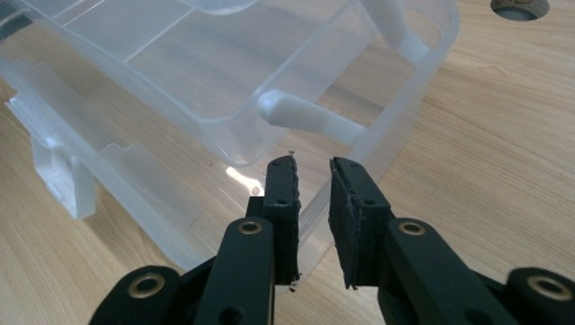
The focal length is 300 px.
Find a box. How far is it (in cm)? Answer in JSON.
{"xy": [174, 91], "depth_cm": 30.1}
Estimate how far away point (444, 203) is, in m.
0.204
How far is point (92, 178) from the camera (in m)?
0.180
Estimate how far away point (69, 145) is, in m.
0.155
